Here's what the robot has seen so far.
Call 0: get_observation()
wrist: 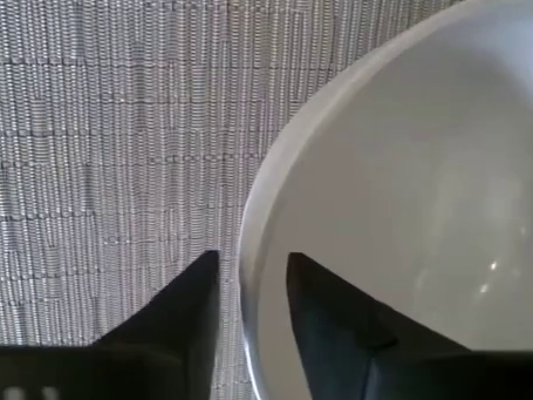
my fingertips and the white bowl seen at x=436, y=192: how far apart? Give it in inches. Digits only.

3.8

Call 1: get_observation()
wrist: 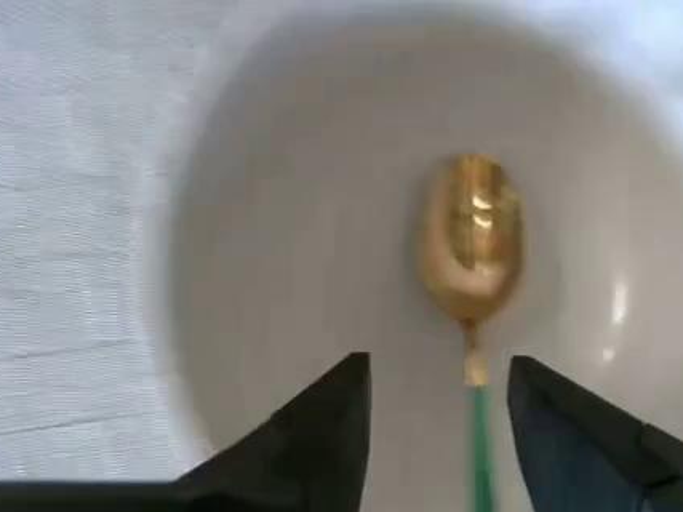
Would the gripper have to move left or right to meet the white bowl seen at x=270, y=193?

left

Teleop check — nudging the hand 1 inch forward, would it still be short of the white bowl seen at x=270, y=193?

Yep

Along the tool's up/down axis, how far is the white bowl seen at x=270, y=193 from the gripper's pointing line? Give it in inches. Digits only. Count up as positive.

+1.1

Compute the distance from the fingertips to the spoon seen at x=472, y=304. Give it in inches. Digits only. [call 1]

2.1

